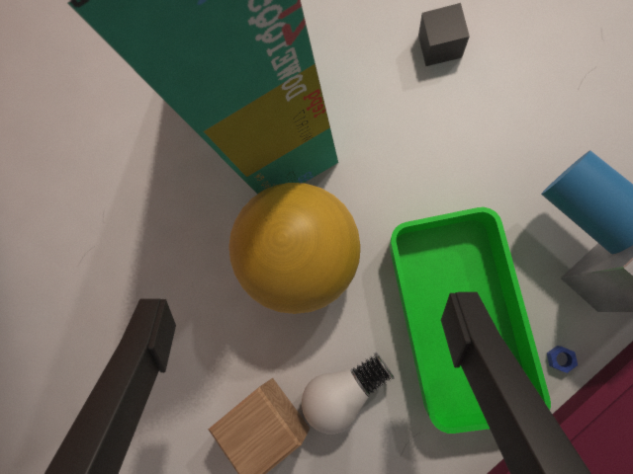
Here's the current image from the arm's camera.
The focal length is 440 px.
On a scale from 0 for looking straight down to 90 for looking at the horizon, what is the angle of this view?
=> About 12°
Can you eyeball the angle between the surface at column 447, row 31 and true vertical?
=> About 90°
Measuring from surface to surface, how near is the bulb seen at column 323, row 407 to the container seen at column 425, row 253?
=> About 0.4 inches
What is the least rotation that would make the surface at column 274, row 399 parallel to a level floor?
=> About 89°
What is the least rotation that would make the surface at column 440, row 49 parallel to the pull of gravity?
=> About 0°
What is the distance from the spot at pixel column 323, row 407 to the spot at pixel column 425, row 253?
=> About 3.3 inches
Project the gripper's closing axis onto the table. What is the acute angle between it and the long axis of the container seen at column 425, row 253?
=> About 81°
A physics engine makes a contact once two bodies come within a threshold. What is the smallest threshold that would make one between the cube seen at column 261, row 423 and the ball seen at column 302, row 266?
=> About 1.3 inches
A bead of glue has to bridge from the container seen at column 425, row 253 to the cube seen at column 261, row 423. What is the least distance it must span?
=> About 2.1 inches
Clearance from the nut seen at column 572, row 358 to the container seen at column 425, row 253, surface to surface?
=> About 0.4 inches
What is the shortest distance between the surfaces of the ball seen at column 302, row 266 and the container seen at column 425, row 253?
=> About 0.6 inches
